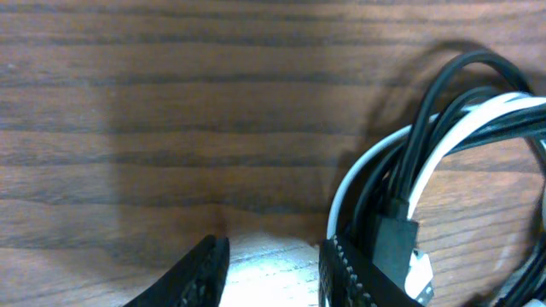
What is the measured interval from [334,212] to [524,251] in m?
0.099

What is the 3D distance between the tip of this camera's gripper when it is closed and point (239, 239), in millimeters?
13

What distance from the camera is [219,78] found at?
91mm

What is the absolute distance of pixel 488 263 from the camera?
0.407 feet

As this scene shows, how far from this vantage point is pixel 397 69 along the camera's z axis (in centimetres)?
10.3

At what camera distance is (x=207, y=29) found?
89 millimetres

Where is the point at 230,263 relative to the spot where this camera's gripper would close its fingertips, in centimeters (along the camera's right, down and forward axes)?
(-1.5, 0.6, 0.5)

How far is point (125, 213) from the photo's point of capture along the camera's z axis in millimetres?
91

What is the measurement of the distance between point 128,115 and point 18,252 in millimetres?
55

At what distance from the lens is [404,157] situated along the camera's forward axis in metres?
0.093

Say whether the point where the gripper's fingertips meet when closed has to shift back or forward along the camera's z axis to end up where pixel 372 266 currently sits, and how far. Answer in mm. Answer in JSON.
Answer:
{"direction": "back", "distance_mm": 24}

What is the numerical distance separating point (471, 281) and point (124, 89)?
0.160 metres

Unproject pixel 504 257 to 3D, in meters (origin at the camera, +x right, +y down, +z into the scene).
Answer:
(0.105, 0.047, 0.125)

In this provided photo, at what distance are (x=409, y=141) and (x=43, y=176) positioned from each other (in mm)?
118

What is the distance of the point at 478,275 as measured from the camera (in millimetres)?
124

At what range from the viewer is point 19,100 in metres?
0.081

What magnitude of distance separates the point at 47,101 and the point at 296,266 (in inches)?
3.91

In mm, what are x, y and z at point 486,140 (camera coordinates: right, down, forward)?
(81, -5, 105)

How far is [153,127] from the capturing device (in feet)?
0.293

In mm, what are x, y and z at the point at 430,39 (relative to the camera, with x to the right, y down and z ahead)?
(59, -43, 104)

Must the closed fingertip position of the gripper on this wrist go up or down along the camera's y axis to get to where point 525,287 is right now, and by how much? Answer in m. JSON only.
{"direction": "down", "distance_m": 0.027}

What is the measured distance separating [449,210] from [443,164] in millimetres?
20
